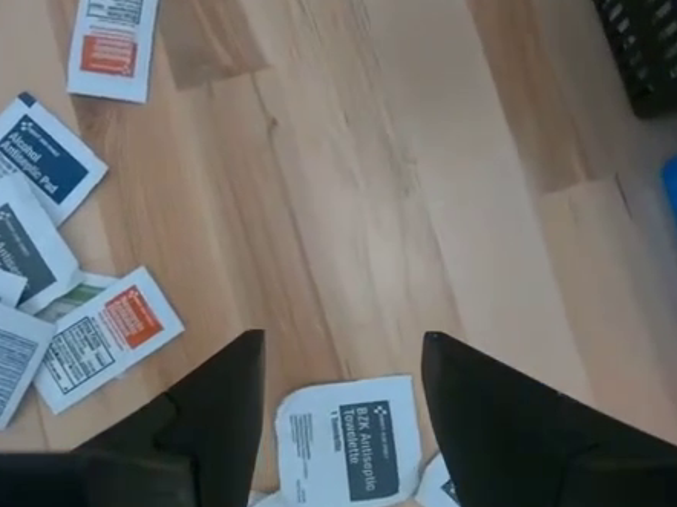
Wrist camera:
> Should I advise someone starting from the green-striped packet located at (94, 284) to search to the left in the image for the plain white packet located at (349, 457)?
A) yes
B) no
B) no
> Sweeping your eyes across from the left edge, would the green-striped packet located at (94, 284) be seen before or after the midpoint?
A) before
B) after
A) before
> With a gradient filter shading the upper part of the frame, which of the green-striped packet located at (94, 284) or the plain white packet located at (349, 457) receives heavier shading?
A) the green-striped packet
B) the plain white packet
A) the green-striped packet
